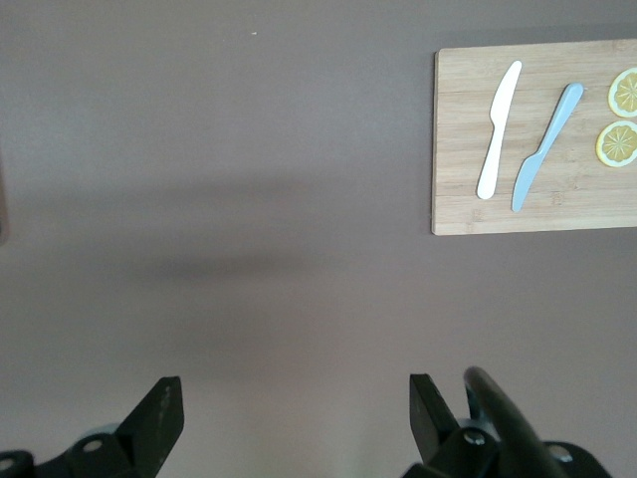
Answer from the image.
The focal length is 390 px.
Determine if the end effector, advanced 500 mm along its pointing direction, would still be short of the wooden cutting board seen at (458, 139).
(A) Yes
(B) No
(B)

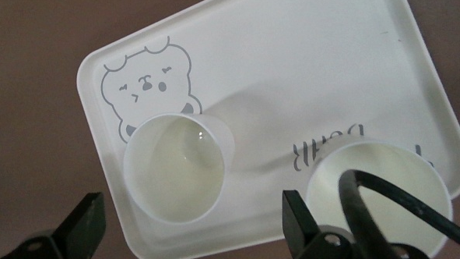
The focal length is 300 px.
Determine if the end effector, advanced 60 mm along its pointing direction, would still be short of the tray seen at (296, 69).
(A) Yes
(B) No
(A)

